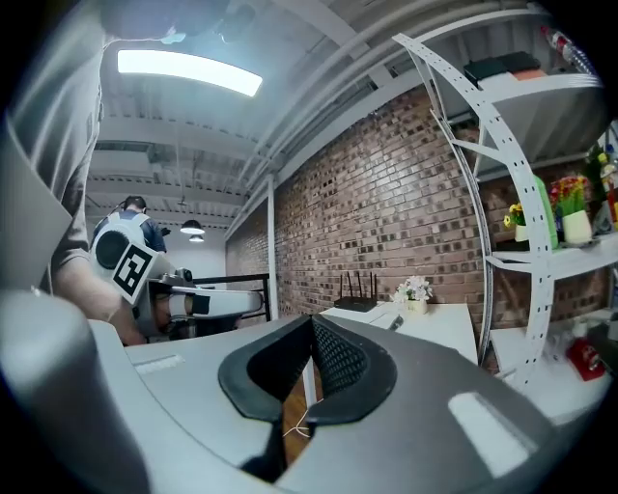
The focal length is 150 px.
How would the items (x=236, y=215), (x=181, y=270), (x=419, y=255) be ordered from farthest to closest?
1. (x=236, y=215)
2. (x=419, y=255)
3. (x=181, y=270)

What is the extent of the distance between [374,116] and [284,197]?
153.6cm

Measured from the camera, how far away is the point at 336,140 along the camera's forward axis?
4.464 ft

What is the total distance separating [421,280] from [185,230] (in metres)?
3.530

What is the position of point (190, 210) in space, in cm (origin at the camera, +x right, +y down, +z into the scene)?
(-368.9, -92.5, 369.4)

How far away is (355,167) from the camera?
3.886 ft

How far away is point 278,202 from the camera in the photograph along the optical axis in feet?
7.381

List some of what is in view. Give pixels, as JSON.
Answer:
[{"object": "table", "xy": [439, 323]}]

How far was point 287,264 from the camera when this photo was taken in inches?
76.91

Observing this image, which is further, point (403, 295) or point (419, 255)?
point (419, 255)

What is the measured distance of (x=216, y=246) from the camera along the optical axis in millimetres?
4295

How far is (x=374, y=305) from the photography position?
86.7 cm

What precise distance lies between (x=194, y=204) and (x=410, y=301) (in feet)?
16.037

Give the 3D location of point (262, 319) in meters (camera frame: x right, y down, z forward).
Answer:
(-0.751, 1.222, 2.031)

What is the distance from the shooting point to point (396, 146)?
35.34 inches

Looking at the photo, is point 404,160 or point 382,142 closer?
point 404,160

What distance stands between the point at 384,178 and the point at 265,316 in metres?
2.297

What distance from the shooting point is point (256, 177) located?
226.9 cm
